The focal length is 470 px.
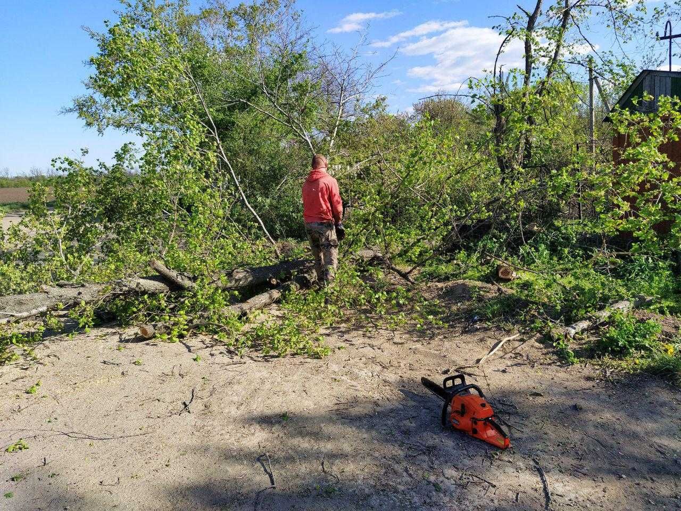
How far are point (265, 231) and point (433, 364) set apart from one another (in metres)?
4.47

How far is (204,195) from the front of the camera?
655cm

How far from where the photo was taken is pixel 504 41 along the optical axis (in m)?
8.99

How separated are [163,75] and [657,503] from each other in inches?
309

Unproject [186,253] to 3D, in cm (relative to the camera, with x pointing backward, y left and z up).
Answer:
(-641, 210, 3)

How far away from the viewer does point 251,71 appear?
37.2ft

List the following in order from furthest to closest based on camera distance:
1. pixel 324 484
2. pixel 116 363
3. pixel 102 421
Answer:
1. pixel 116 363
2. pixel 102 421
3. pixel 324 484

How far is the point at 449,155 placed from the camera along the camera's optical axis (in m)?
6.69

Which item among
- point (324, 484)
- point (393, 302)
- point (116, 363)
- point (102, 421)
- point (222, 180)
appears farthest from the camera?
point (222, 180)

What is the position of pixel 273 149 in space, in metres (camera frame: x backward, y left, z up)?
(-12.97, 1.86, 2.92)

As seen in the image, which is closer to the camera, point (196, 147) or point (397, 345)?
point (397, 345)

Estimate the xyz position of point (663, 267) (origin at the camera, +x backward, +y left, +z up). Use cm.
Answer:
(-661, -454, -17)

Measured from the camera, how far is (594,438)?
11.5 feet

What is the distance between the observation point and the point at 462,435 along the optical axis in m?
3.57

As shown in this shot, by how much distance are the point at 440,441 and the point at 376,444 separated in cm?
48

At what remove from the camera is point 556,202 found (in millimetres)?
8180

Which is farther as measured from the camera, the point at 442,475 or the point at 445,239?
the point at 445,239

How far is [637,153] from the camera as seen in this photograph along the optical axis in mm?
5234

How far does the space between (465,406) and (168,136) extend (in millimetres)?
5912

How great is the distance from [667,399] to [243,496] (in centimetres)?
353

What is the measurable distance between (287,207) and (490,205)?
6.32 m

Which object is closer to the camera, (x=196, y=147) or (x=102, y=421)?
(x=102, y=421)

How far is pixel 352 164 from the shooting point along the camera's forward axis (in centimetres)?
839
